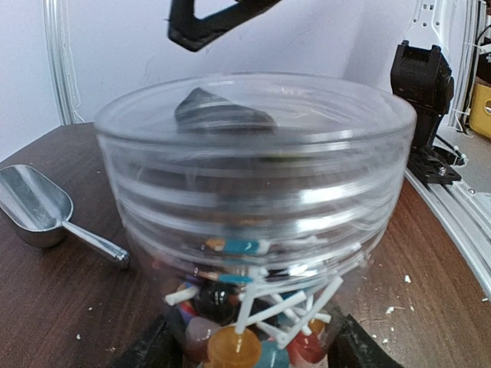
**What's the distance from the claw tips to the scoop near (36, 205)?
(A) 8.5 in (B) 18.1 in (C) 38.8 in**
(A)

**How does the arm need to move the fingertips, in the gripper frame, to reach the jar?
(A) 0.0 in left, then 2.4 in up, then 1.1 in back (B) 0.0 in left, then 2.4 in down, then 1.1 in back**
(A)

